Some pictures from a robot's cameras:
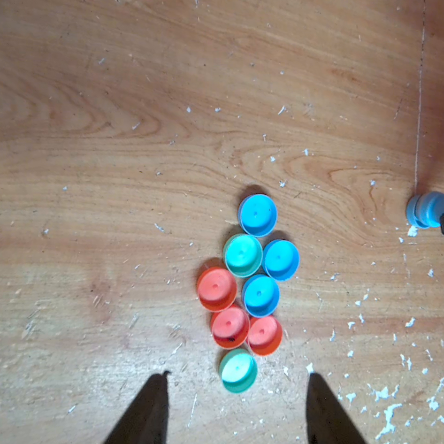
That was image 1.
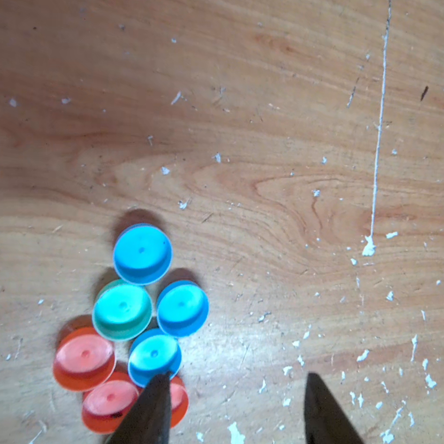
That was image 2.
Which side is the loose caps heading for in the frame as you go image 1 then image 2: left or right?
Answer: left
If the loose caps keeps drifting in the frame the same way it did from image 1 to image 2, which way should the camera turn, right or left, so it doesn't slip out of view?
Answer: left
